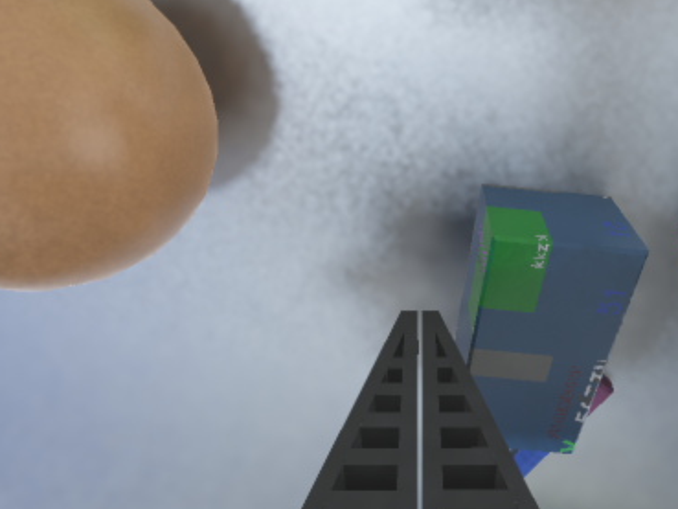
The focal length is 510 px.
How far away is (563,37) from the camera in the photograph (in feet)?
0.315

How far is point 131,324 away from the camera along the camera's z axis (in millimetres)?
158

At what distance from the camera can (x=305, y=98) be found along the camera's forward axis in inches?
4.46

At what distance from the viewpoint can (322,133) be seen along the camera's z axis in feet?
0.383

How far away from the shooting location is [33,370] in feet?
0.571

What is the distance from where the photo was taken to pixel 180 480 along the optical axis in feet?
0.637

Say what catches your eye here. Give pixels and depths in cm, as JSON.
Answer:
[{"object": "box", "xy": [544, 307], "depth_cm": 9.9}]

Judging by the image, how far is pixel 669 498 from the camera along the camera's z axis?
0.163m

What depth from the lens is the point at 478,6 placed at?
9.7 centimetres
